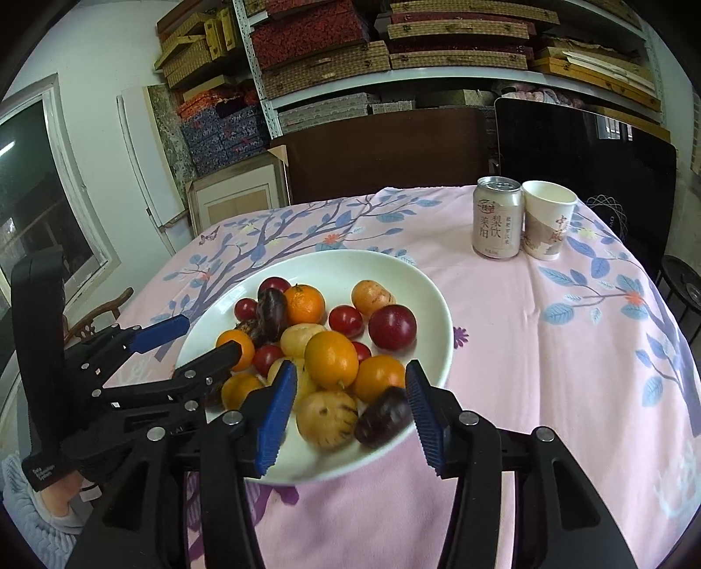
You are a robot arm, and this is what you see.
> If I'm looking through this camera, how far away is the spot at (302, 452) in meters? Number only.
0.167
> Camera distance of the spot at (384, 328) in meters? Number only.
0.205
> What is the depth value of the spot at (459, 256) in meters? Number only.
0.315
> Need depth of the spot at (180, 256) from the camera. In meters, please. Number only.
0.522
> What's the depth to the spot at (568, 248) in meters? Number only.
0.268
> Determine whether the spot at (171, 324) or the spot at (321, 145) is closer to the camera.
spot at (171, 324)
